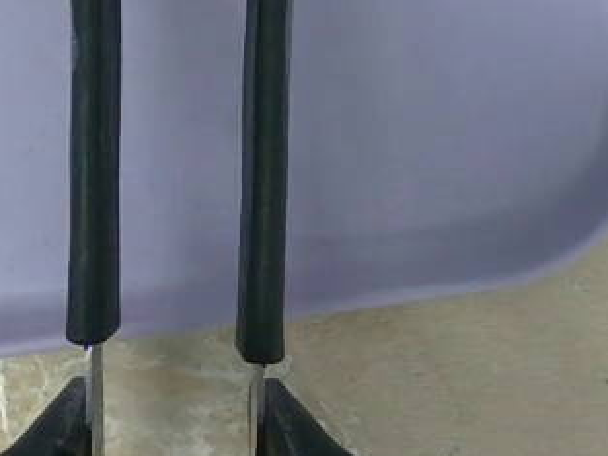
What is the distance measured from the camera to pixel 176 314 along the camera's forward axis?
6.63 inches

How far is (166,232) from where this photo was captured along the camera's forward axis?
0.543 ft

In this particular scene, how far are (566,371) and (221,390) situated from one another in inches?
3.04

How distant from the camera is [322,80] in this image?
166 millimetres

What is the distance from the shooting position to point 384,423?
7.45 inches

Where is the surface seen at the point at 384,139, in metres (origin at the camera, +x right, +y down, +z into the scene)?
(0.015, -0.017, 0.171)

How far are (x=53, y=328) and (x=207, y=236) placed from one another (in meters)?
0.036

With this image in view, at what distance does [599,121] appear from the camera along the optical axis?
0.585ft

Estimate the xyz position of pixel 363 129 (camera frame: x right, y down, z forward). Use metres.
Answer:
(0.011, -0.019, 0.170)

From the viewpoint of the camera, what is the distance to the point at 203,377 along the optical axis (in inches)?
7.00

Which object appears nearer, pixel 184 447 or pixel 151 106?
pixel 151 106

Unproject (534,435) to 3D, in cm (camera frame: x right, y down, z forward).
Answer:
(5.2, 4.8, 19.8)

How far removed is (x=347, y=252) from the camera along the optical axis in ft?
0.571

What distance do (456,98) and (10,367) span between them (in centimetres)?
10.4

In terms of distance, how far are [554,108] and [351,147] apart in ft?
0.133

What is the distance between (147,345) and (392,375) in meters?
0.054

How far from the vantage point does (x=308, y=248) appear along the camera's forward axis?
0.172 meters

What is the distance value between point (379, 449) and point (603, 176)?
7.4 centimetres

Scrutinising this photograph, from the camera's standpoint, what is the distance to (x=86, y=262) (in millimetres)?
120
